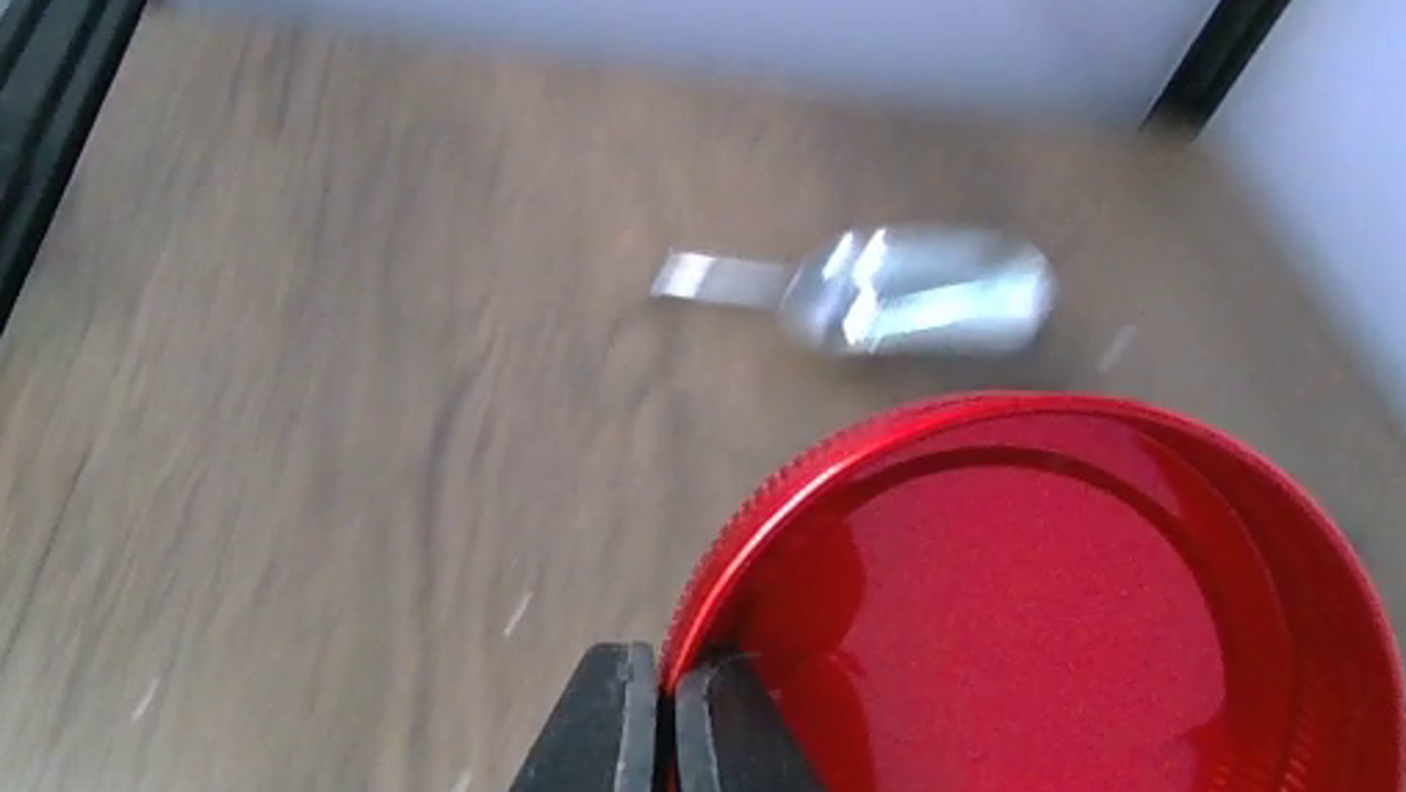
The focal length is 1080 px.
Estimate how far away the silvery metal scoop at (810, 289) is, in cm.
52.0
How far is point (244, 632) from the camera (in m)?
0.383
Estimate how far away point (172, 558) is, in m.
0.398
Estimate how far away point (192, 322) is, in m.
0.474
